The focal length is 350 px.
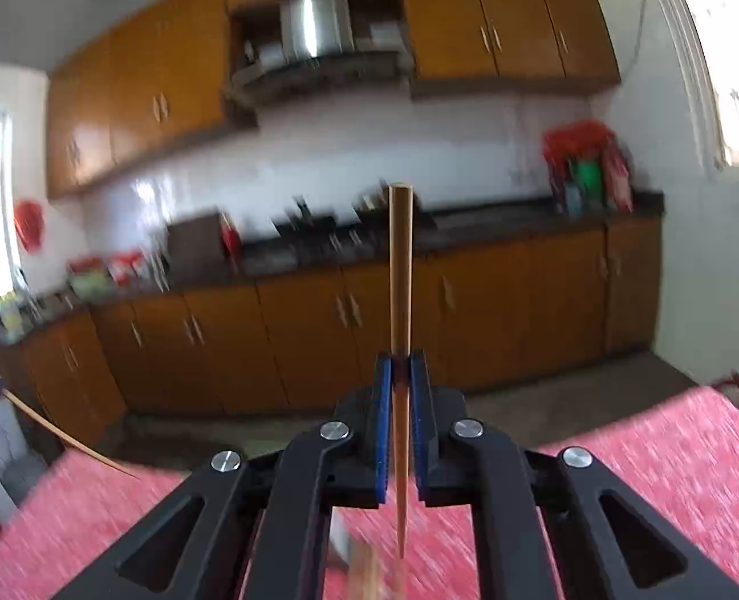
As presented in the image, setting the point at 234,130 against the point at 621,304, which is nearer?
the point at 621,304

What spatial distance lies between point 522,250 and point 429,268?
1.337 ft

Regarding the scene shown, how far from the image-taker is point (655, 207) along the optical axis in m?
1.268

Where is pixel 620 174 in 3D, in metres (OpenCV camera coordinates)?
(1.220, -0.602, 1.321)

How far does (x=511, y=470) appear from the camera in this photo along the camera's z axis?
0.063 meters

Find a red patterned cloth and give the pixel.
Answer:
(715, 473)

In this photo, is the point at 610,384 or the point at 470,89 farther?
the point at 470,89

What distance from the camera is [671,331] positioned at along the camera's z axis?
131.7cm

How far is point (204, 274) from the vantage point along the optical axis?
162.5 cm

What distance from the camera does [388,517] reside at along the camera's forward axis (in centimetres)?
38.1

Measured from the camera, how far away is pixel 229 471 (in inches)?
2.67

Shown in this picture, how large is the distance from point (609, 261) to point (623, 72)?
3.538ft

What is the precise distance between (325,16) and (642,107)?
1.699 meters

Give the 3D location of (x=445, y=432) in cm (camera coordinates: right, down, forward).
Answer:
(1.8, 3.4, 8.2)

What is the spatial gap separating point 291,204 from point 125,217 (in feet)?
4.317

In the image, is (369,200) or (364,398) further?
(369,200)

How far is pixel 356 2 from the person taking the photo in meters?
1.442

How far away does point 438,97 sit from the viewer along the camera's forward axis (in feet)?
5.595
